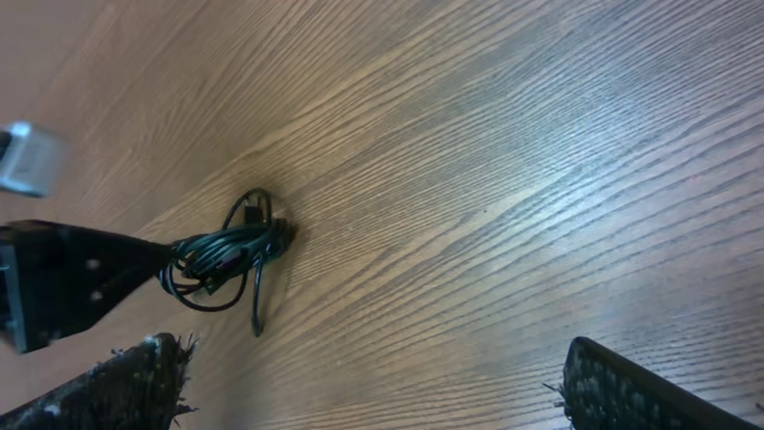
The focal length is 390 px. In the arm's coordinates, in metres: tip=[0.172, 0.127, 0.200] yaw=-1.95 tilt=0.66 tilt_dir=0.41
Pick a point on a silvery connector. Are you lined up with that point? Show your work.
Silvery connector: at (32, 148)
Spot straight below the gripper: (523, 266)
Offset right in the image ≈ -0.243 m
Offset up in the image ≈ 0.075 m
Image right, in the arm's axes = (cos(yaw), sin(yaw)) = (cos(-1.95), sin(-1.95)) = (-0.370, -0.929)
Image up, in the arm's axes = (-sin(yaw), cos(yaw)) = (0.929, -0.370)
Move = offset right · image right + offset up · image up = -0.243 · (-0.370, -0.929) + 0.075 · (0.929, -0.370) = (0.160, 0.198) m
New position = tip + move = (0.172, 0.127) + (0.160, 0.198) = (0.332, 0.325) m
Length of the move = √(0.160² + 0.198²) = 0.255 m
Lined up (within 0.02 m)? 0.255 ≥ 0.02, so no
